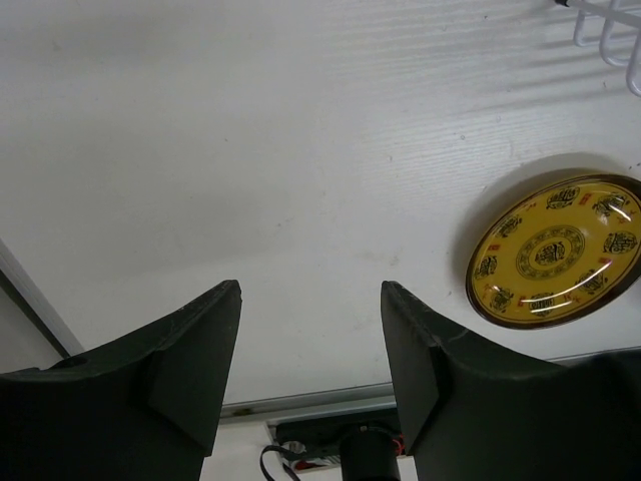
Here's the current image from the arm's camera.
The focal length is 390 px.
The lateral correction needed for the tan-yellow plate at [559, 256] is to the right.
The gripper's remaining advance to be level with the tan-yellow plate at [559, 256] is 11.1 centimetres.
